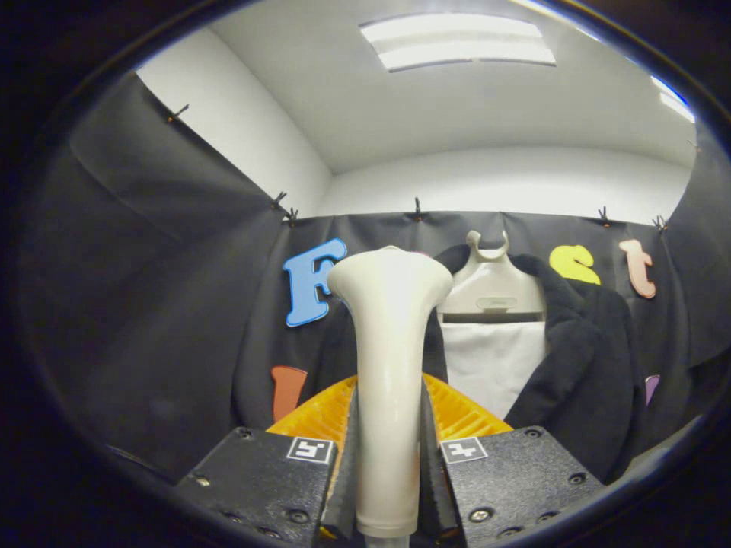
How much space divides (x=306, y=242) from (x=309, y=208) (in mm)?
910

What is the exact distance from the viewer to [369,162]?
1924 mm

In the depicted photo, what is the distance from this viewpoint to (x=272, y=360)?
713 mm

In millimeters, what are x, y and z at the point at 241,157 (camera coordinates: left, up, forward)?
(738, 761, 1115)

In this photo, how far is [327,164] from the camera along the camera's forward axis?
6.530 feet

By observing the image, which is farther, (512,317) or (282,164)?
(282,164)

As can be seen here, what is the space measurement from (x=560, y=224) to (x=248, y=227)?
1.230m

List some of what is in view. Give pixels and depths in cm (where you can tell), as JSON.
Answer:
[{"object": "pale hanger", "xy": [491, 285]}, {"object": "dark fleece garment", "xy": [584, 365], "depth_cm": 14.6}, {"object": "cream garment steamer", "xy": [388, 342], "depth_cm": 11.7}]

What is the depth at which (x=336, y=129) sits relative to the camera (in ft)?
5.209

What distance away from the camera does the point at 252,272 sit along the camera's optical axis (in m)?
0.839

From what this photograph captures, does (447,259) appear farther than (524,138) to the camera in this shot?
No

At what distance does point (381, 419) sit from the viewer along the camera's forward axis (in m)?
0.093

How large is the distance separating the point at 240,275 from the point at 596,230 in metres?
1.409

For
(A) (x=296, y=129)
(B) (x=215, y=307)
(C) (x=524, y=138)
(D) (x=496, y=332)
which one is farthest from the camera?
(A) (x=296, y=129)

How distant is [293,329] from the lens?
29.50 inches

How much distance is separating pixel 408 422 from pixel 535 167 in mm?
1742

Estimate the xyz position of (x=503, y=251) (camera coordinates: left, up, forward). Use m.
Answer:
(-0.178, 0.035, 0.281)

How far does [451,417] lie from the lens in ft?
0.277
